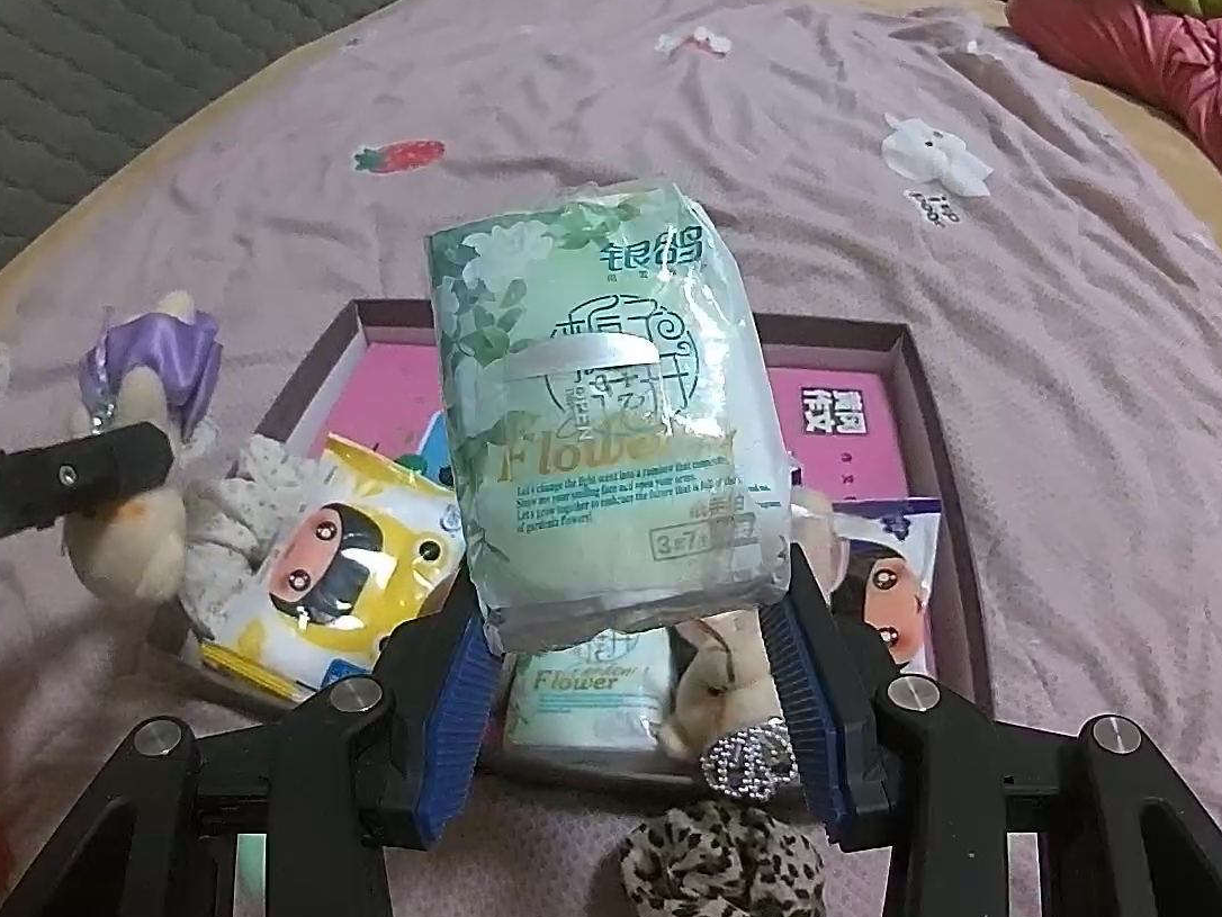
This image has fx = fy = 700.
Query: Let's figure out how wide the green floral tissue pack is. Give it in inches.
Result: approx. 2.0 inches
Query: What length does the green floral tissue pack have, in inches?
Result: approx. 2.8 inches
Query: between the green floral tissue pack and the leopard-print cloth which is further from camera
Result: the leopard-print cloth
